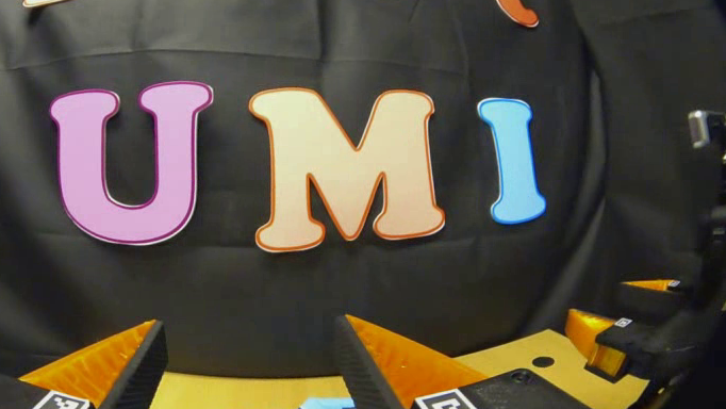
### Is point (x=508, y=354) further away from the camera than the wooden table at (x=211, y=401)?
Yes.

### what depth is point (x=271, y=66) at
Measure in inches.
21.3 inches.

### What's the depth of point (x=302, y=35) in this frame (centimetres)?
56.6 centimetres.

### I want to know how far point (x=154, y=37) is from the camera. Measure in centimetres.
47.4 centimetres.

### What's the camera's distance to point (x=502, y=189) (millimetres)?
657 millimetres.

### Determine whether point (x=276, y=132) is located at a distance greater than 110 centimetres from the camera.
No.

